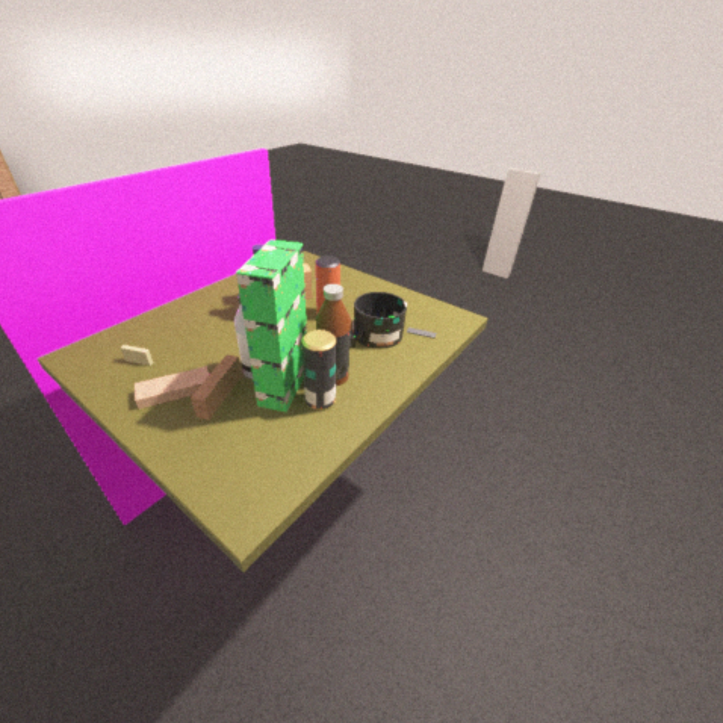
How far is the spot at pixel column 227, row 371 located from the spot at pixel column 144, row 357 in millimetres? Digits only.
192
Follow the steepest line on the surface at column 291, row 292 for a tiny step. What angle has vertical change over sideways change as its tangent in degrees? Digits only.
90
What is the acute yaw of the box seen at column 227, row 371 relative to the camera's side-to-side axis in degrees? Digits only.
77
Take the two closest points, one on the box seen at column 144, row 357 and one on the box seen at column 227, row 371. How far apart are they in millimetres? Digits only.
158
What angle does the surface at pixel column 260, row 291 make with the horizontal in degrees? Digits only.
90
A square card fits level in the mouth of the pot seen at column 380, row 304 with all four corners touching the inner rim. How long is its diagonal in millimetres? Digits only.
102
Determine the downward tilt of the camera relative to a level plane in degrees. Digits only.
38
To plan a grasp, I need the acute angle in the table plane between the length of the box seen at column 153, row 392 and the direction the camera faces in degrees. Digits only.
61
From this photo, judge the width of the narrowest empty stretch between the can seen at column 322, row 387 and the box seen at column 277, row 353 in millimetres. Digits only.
20
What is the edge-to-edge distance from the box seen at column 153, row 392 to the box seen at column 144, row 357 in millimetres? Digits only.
71
